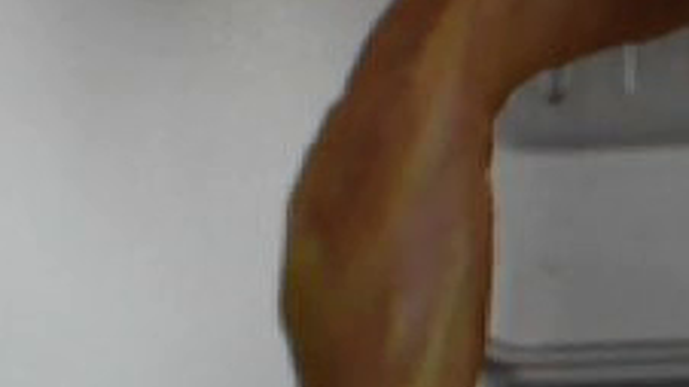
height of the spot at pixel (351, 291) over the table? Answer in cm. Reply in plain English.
It's 8.6 centimetres up.
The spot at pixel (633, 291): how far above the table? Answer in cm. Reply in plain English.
Its height is 0.0 centimetres.
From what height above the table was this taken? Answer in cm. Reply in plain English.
It's 18.9 centimetres up.
